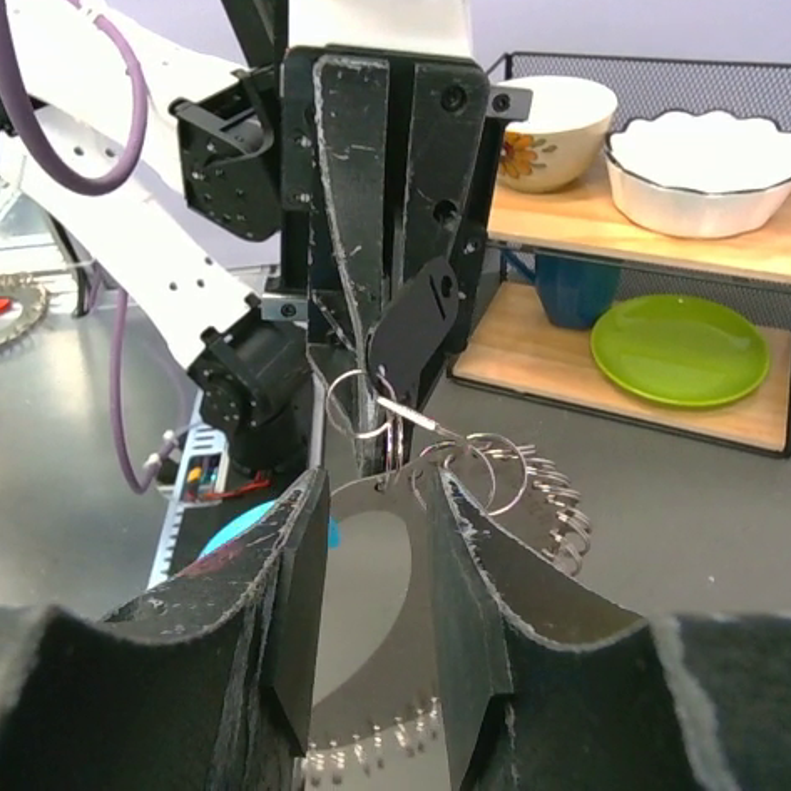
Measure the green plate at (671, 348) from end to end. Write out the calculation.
Physical size ≈ 15.1 cm
Edge pixels: (592, 351), (768, 351)
Apparent size = 768 − 592 = 176 px
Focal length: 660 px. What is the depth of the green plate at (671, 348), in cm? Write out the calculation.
Distance = focal length × physical size ÷ apparent size = 660 × 15.1 ÷ 176 = 56.6 cm
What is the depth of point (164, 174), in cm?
35.4
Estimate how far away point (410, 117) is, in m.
0.191
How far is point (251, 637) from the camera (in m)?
0.067
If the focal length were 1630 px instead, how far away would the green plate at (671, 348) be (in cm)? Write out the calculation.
Distance = focal length × physical size ÷ apparent size = 1630 × 15.1 ÷ 176 = 139.8 cm
